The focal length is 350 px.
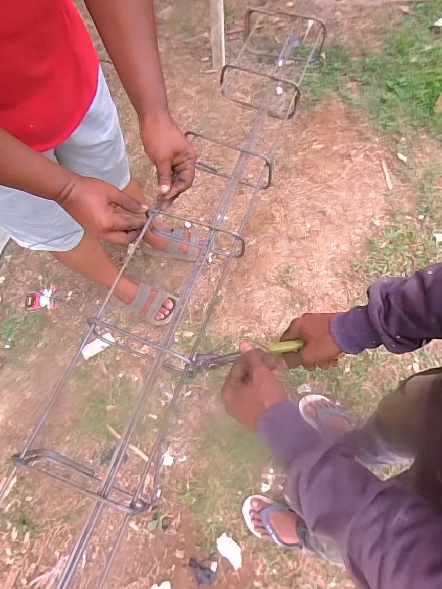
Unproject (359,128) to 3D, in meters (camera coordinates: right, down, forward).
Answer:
(0.609, -0.730, 1.539)

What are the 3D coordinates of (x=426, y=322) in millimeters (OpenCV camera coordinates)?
(226, 31, 386)

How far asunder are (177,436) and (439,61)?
2.066m

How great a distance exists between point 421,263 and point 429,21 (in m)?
1.356

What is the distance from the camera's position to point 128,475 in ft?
3.682

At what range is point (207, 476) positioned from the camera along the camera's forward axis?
109.7cm

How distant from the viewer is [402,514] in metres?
0.287

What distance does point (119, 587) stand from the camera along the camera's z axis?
1003mm

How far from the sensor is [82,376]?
126.2 centimetres

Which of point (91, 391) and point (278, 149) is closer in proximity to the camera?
point (91, 391)

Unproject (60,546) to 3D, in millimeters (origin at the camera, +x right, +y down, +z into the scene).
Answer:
(-487, 762, 1058)

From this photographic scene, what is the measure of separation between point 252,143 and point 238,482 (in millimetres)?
1360

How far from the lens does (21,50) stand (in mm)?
489

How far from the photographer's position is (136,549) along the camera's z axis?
3.406 ft

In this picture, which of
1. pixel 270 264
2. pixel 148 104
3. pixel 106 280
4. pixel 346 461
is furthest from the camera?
pixel 270 264

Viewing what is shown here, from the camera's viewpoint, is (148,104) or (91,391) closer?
(148,104)

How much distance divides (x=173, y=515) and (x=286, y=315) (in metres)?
0.743

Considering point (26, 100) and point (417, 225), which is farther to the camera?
point (417, 225)

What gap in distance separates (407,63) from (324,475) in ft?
6.683

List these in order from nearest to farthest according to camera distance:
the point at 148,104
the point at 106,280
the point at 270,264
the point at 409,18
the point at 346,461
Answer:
1. the point at 346,461
2. the point at 148,104
3. the point at 106,280
4. the point at 270,264
5. the point at 409,18

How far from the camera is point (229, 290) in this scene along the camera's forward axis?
1.304 metres

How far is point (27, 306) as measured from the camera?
1.373 metres

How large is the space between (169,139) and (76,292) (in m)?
0.958
